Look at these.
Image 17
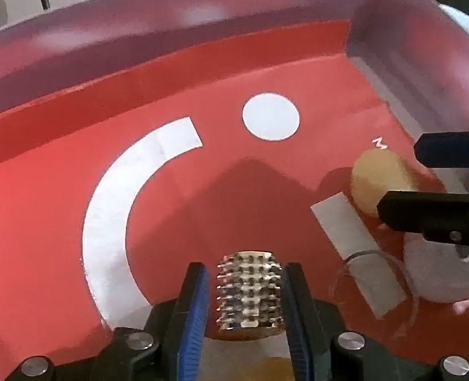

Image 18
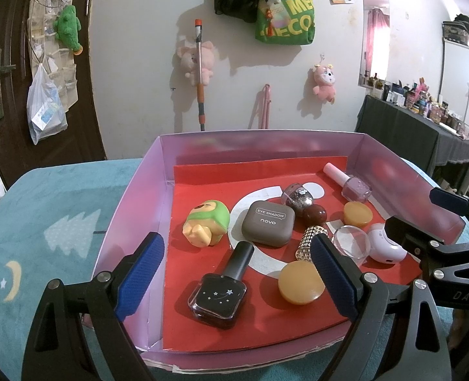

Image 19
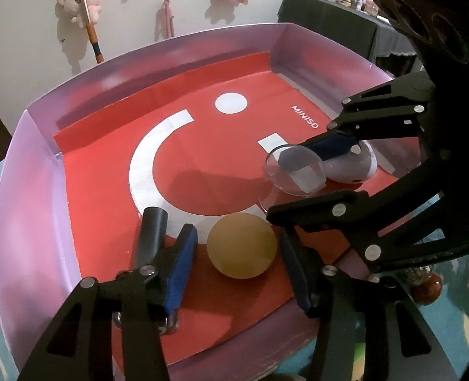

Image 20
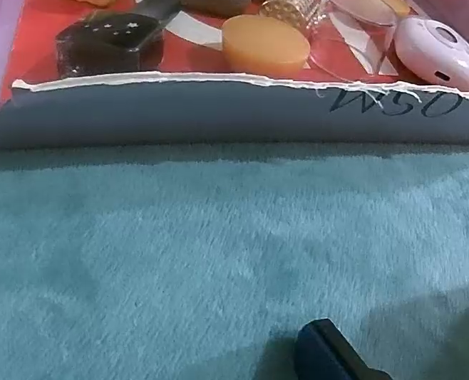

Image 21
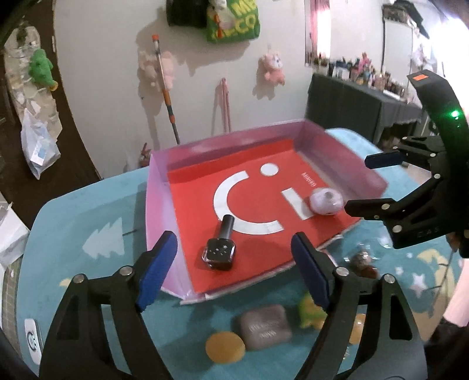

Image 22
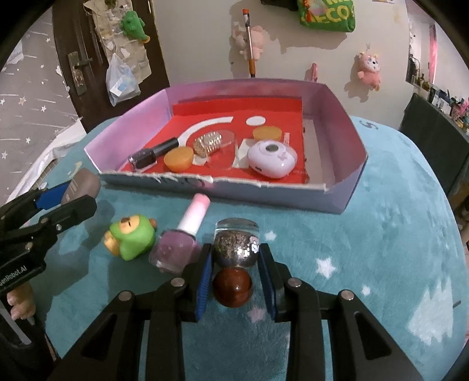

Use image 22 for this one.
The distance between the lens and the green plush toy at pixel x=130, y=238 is 12.3 cm.
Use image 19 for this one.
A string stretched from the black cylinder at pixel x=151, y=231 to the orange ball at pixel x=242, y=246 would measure 5.3 cm.
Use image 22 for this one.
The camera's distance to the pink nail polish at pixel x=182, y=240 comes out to 13.0 cm.
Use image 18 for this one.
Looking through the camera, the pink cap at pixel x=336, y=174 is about 24.9 cm away.
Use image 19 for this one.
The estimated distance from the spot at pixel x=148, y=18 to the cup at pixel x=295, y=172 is 109.0 cm.
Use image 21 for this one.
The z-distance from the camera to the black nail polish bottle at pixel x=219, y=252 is 19.3 cm.
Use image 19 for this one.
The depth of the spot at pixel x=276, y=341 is 9.1 cm.
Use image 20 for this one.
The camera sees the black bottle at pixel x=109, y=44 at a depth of 14.2 cm.
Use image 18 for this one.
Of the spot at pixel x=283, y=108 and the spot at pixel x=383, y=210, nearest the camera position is the spot at pixel x=383, y=210.
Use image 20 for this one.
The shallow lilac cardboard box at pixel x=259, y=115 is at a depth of 13.9 cm.
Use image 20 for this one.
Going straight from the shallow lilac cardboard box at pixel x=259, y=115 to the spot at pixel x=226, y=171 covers 2.3 cm.
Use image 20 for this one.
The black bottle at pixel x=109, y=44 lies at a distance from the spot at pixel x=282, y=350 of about 11.3 cm.
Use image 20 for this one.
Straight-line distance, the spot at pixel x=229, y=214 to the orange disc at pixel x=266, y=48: 7.2 cm.
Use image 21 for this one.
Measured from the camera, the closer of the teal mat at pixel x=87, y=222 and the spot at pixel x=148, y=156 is the teal mat at pixel x=87, y=222.
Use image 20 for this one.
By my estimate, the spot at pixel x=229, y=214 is 13.9 cm from the camera.
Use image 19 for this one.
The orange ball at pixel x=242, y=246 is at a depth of 10.8 cm.
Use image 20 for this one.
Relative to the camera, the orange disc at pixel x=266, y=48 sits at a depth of 16.9 cm.
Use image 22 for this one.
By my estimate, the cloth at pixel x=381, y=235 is 12.6 cm from the camera.
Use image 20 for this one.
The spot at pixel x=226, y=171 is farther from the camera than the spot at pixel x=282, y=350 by 3.5 cm.
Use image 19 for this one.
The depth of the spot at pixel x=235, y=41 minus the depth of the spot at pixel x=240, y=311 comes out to 8.1 cm.
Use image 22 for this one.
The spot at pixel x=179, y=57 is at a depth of 93.6 cm.
